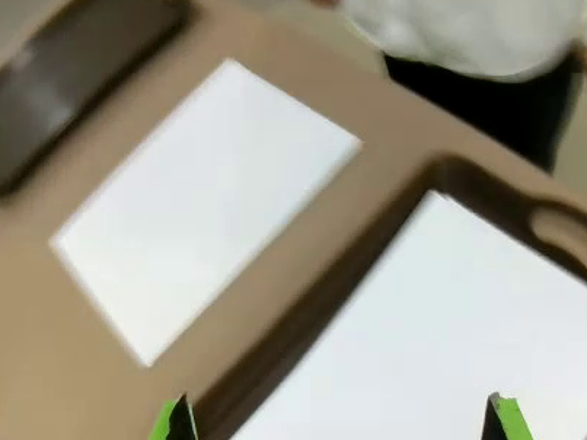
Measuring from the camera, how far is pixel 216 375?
44.2cm

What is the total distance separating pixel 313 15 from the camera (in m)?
1.912

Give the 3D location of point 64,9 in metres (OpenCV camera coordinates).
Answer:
(-0.392, -0.359, 0.790)

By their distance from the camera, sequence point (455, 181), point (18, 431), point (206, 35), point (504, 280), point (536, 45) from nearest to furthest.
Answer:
point (504, 280), point (455, 181), point (18, 431), point (536, 45), point (206, 35)

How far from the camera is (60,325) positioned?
518 millimetres

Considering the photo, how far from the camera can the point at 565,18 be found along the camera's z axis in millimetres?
536

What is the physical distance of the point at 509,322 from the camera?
381 millimetres

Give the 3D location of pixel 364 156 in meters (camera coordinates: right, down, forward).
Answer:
(0.068, -0.061, 0.498)

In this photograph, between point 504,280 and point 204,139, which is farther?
point 204,139

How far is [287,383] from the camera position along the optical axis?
412 millimetres

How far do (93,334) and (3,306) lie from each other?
0.513 feet

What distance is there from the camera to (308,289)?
0.428 m

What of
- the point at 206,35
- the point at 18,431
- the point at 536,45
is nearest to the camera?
the point at 18,431

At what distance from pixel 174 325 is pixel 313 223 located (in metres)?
0.161

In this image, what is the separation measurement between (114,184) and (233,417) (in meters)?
0.309

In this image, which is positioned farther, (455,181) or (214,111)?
(214,111)

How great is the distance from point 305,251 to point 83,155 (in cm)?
33.5

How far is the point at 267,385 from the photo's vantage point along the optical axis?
41.7 cm

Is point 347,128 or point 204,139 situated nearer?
point 347,128

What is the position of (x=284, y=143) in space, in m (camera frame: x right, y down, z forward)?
(-0.009, -0.078, 0.534)

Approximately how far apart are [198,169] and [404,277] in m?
0.252

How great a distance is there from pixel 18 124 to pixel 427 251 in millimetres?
618

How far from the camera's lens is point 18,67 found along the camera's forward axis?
2.562 feet
